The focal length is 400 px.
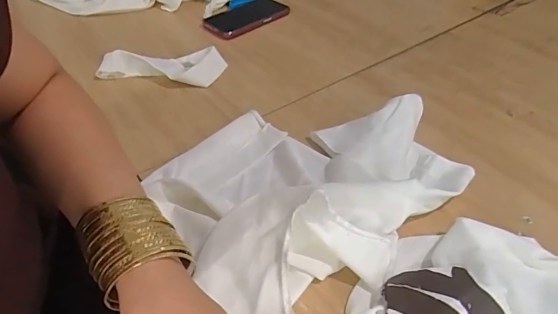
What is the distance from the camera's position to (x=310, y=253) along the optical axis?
0.38m

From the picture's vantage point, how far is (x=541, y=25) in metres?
0.77

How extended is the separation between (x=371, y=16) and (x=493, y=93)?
30.7 cm

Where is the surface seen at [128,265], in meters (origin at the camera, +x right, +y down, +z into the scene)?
(-0.081, 0.059, 0.215)

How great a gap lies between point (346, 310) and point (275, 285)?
72mm

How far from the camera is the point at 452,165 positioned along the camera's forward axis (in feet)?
1.52

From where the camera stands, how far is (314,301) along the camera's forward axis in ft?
1.19

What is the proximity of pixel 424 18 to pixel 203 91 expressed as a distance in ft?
1.54

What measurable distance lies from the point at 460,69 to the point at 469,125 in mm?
137

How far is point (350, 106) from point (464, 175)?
187 millimetres

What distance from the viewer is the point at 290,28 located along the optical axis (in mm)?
745

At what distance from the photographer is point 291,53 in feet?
2.26

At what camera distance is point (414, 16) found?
2.510 feet

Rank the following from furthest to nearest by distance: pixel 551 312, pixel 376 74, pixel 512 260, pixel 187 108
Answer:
1. pixel 376 74
2. pixel 187 108
3. pixel 512 260
4. pixel 551 312

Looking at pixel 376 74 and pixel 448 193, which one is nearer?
pixel 448 193

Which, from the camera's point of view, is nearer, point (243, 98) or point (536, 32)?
point (243, 98)

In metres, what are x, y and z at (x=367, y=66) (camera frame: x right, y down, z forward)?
(0.143, -0.146, 0.648)

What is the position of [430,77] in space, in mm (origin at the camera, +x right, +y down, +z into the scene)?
(236, -124, 623)

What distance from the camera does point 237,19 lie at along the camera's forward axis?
76.5 cm

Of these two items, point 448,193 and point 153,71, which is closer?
point 448,193

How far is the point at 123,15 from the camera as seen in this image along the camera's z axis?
0.76m

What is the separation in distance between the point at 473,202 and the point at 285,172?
216 millimetres

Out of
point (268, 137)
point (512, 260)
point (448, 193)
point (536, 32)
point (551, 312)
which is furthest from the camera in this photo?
point (536, 32)
